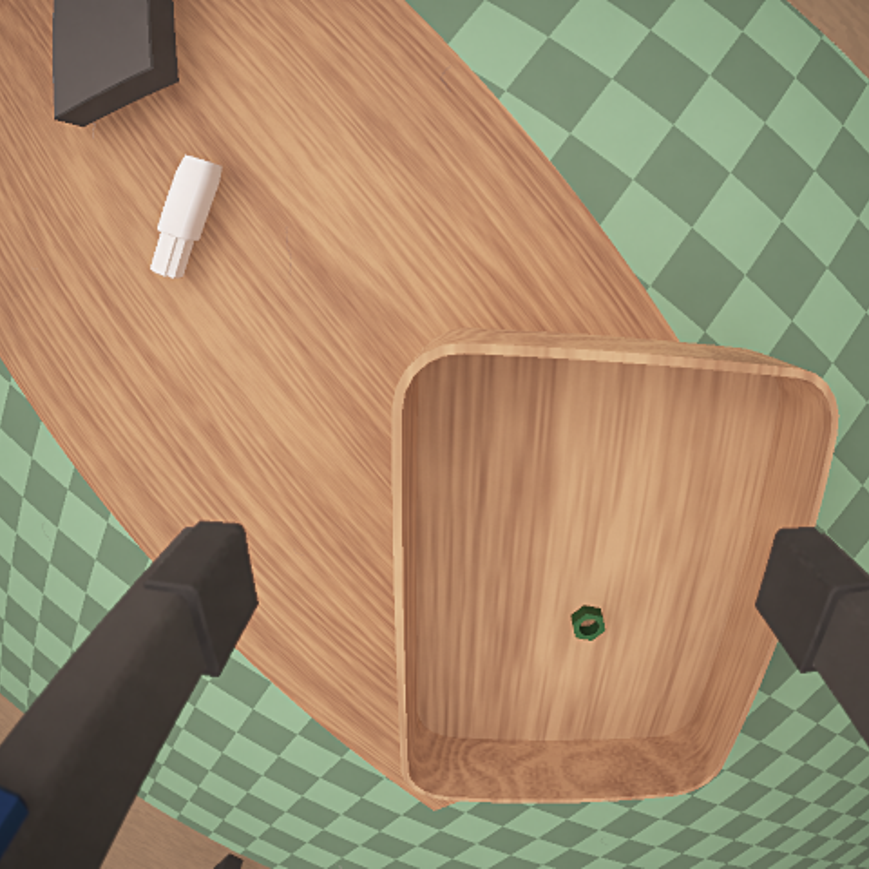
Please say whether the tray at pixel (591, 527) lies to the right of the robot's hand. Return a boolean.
true
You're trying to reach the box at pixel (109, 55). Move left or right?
left
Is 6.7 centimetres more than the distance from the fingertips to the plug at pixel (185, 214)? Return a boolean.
false
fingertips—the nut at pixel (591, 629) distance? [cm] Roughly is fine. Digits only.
13
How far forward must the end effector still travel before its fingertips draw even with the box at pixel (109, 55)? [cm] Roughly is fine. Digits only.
9
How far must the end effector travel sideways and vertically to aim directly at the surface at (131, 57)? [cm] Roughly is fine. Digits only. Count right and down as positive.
(-13, -14)
